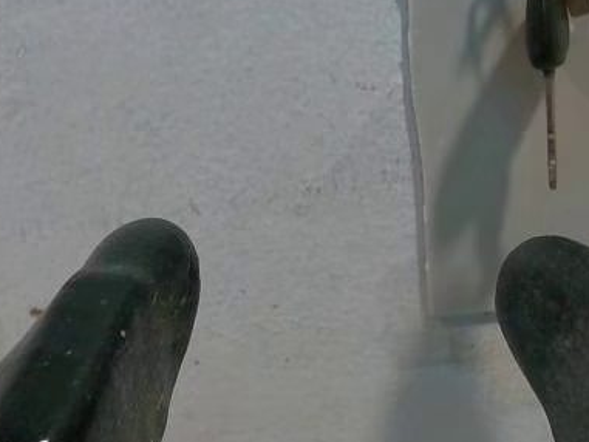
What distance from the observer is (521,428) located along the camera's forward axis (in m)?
0.319

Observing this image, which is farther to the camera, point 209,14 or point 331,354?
point 331,354

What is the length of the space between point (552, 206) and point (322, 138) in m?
0.104

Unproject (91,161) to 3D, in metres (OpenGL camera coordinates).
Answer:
(-0.090, 0.027, -0.283)

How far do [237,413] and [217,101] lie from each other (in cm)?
16.1

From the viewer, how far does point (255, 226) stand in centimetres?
28.9

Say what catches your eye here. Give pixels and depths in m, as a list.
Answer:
- hanging keys (549,20): 0.219 m

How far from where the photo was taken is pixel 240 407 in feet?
1.070

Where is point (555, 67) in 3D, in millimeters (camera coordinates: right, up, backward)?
(94, 56, -226)

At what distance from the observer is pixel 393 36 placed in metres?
0.255

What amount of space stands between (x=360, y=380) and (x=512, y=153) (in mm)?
133

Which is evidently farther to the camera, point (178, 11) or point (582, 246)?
point (178, 11)

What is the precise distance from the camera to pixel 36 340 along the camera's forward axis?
6.8cm

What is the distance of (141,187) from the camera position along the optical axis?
286mm

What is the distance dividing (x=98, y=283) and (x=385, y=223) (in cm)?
21.6

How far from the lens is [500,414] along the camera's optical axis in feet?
1.041

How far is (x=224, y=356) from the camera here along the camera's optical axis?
31.6cm

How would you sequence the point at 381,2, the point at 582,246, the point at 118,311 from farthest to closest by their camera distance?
the point at 381,2 > the point at 582,246 > the point at 118,311
